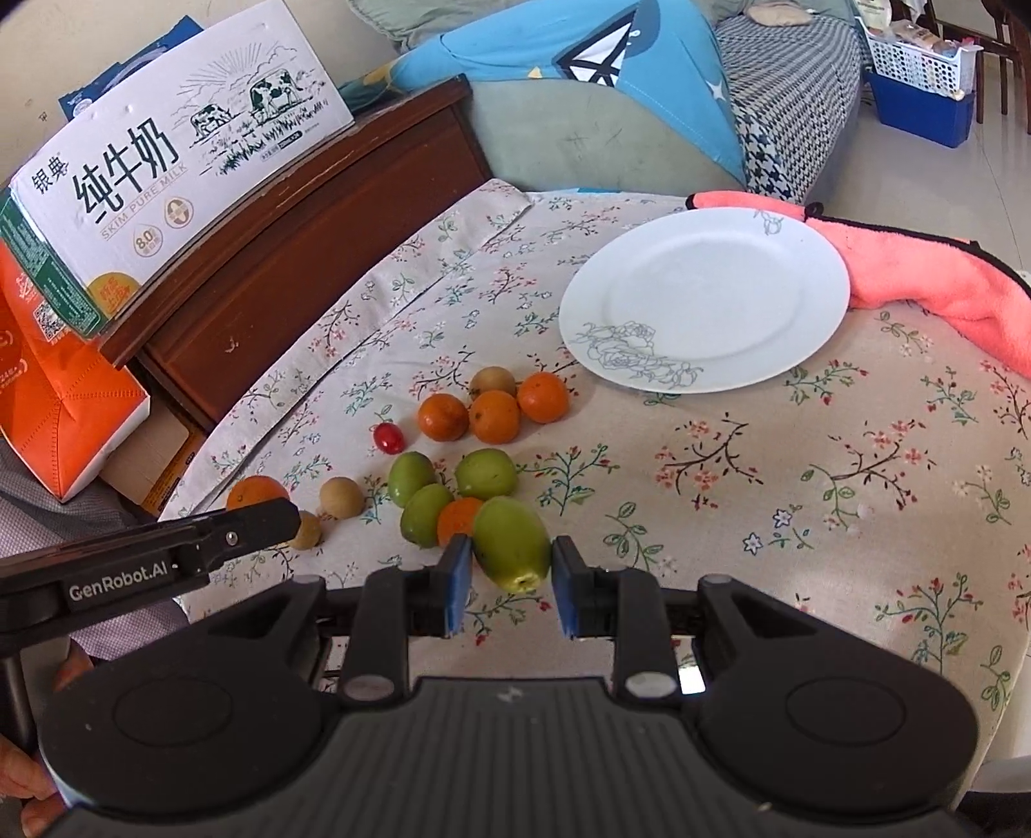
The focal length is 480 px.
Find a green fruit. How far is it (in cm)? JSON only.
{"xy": [510, 536], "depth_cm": 14.0}
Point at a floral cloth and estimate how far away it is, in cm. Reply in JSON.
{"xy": [861, 484], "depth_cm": 18.9}
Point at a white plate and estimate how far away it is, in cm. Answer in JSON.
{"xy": [700, 301], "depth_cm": 30.6}
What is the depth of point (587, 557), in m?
0.226
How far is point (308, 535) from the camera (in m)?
0.296
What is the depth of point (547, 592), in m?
0.223
